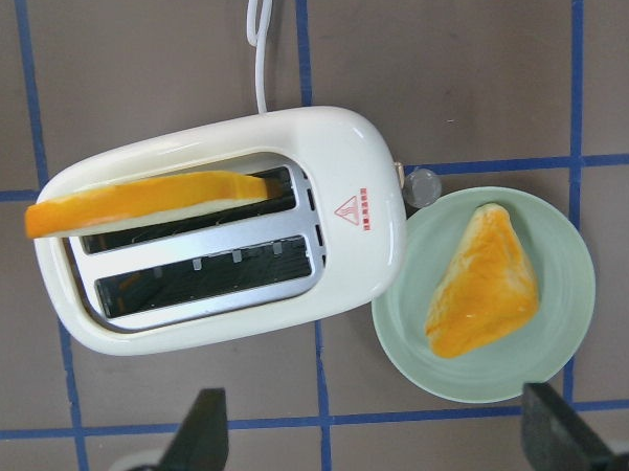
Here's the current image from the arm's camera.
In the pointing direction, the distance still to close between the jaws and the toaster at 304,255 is fifteen centimetres.
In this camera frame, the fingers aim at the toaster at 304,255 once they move up.
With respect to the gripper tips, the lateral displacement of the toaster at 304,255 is three centimetres left.
